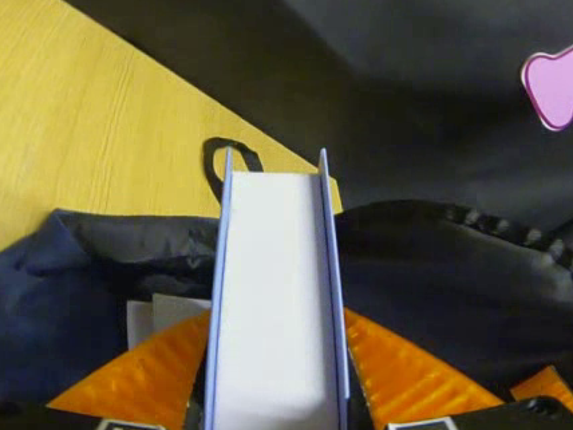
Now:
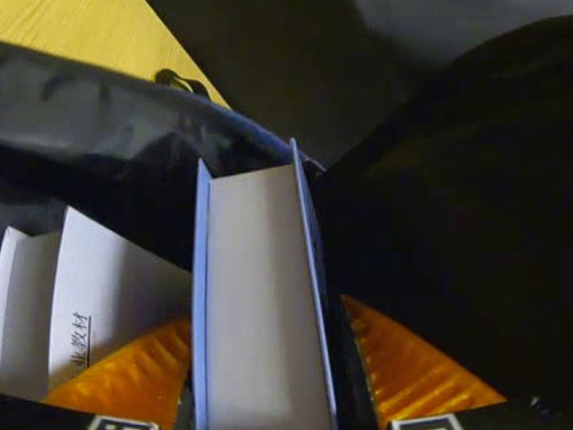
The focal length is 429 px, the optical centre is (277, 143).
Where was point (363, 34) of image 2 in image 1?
[365, 75]
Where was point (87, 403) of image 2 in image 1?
on the gripper
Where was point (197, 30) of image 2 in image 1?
[230, 94]
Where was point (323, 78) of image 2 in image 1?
[341, 112]
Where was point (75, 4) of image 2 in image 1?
[131, 121]
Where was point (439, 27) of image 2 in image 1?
[431, 56]
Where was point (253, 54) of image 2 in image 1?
[280, 104]
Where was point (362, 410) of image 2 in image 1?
on the gripper
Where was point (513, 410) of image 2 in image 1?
on the gripper
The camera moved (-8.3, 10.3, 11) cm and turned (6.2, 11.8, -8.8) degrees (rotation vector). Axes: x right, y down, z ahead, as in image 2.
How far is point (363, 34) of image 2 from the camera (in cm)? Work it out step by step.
In image 1: (365, 75)
Lens distortion: too large to triangulate
Depth by eye ≈ 43.7 cm
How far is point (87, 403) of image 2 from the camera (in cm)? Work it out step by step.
In image 1: it moves with the camera, so can't triangulate
Depth by eye ≈ 7.9 cm
